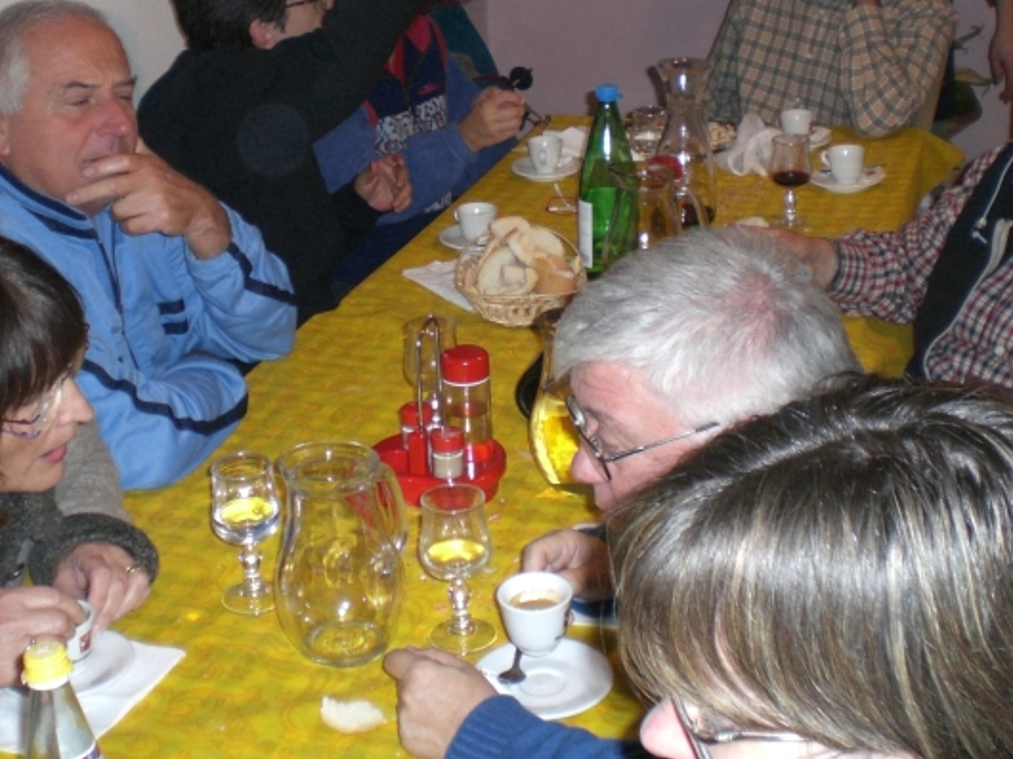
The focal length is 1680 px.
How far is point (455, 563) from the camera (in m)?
1.514
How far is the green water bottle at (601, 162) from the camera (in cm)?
241.3
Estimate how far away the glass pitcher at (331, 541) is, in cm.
154.0
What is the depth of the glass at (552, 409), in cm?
181.9
